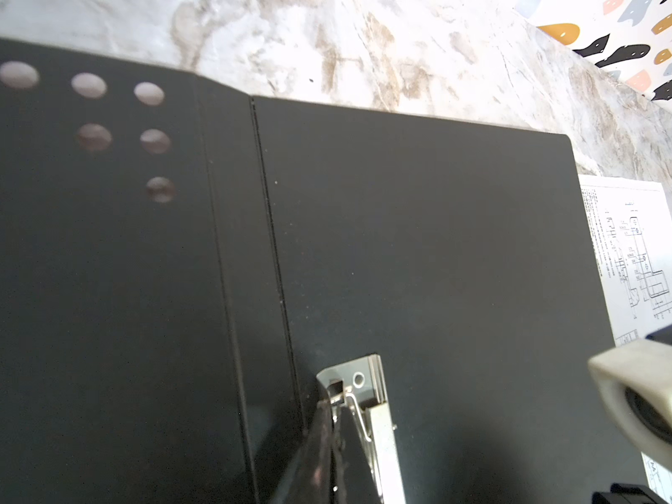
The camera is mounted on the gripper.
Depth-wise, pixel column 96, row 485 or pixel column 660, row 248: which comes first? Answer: pixel column 96, row 485
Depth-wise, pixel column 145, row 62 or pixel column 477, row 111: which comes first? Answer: pixel column 145, row 62
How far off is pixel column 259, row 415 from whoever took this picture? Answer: about 90 mm
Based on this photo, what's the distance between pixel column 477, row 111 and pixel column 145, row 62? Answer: about 180 mm
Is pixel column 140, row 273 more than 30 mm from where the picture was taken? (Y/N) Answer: Y
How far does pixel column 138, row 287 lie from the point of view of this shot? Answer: about 82 mm
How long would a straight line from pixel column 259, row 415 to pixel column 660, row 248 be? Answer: about 408 mm
